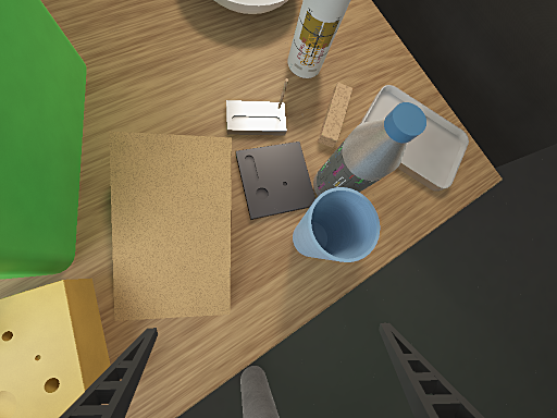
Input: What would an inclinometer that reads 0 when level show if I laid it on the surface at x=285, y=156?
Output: 0°.
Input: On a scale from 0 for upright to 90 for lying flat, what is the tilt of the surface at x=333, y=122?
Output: 89°.
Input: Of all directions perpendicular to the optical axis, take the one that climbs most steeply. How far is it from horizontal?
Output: 16°.
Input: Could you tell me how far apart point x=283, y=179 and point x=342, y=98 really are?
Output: 15.2 centimeters.
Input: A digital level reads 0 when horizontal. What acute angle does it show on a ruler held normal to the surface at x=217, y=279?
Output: 72°.
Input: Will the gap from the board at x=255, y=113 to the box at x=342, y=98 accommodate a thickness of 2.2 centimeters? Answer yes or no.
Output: Yes.
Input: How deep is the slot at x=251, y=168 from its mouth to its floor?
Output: 0.3 centimeters.
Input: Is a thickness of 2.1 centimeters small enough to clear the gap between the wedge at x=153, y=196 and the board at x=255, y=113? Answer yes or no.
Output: Yes.
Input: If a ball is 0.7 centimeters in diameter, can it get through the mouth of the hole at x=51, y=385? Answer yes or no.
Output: Yes.
